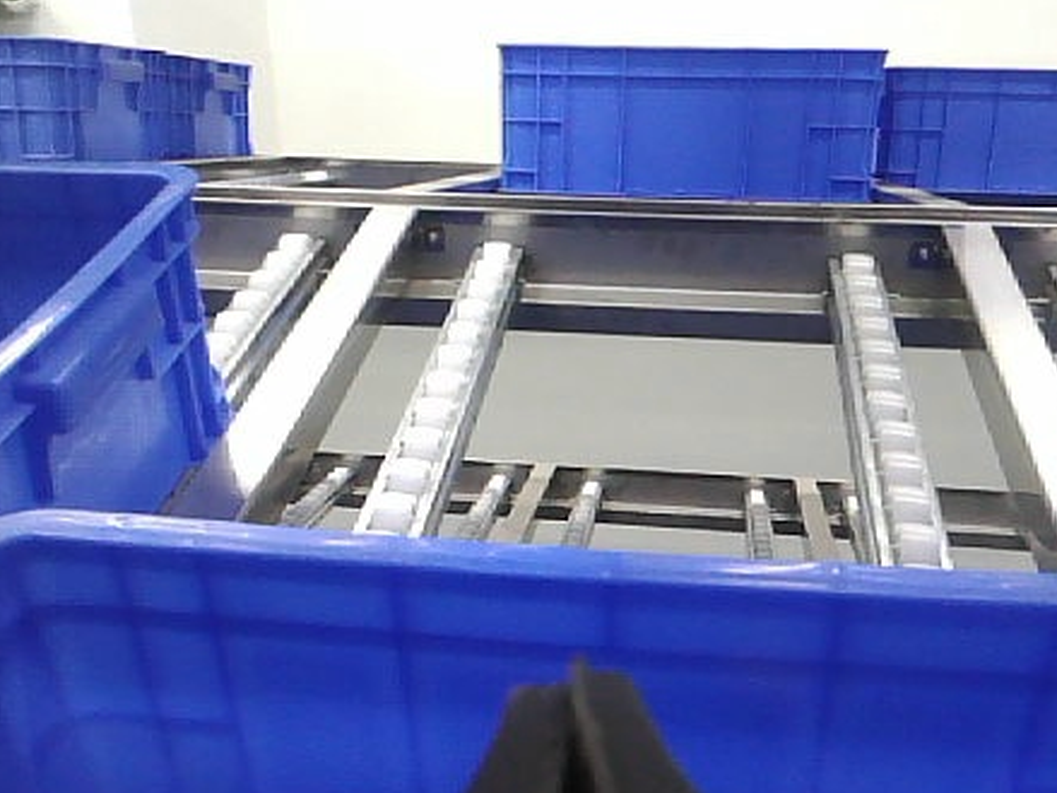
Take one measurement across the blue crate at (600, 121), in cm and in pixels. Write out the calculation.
True size ≈ 42.2 cm
Edges: (503, 120), (874, 126)
Size in pixels = √((874 − 503)² + (126 − 120)²) = 371 px
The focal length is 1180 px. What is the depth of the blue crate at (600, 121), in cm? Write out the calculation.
Depth = focal length × true size ÷ size in pixels = 1180 × 42.2 ÷ 371 = 134.2 cm
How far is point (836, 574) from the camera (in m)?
0.364
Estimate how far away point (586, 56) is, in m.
1.354
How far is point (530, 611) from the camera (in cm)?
37.7
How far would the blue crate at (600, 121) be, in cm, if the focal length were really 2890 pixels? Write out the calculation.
Depth = focal length × true size ÷ size in pixels = 2890 × 42.2 ÷ 371 = 328.7 cm
